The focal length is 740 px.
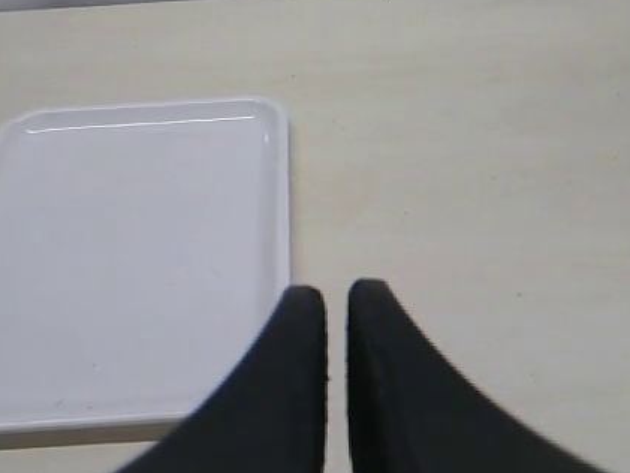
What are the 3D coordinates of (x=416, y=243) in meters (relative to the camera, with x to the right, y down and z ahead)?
(0.057, 0.004, 0.416)

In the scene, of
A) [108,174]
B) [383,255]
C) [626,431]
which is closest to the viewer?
[626,431]

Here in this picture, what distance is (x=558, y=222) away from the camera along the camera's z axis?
0.426m

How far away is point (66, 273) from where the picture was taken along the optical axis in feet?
1.339

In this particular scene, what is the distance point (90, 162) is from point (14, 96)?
12.8 centimetres

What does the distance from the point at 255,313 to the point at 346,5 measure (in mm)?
401

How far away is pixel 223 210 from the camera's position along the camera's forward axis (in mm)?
445

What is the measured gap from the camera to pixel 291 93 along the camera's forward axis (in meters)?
0.554

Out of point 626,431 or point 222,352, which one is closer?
point 626,431

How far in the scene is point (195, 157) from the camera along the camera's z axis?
0.489m

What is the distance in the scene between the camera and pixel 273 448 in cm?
7.0

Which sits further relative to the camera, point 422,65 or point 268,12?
point 268,12

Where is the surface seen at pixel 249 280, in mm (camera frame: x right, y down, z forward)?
(-35, 23, 398)

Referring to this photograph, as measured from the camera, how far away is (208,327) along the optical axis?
0.374 metres

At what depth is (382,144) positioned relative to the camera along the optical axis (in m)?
0.495

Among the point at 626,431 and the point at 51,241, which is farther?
the point at 51,241

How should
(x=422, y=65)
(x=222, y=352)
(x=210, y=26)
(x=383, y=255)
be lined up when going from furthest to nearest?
(x=210, y=26)
(x=422, y=65)
(x=383, y=255)
(x=222, y=352)

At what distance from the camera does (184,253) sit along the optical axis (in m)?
0.416

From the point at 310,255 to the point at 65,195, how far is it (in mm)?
167

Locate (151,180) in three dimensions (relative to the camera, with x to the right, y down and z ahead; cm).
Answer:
(-10.5, -3.6, 47.0)

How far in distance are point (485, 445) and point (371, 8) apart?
0.645 metres

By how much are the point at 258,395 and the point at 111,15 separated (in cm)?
66.7
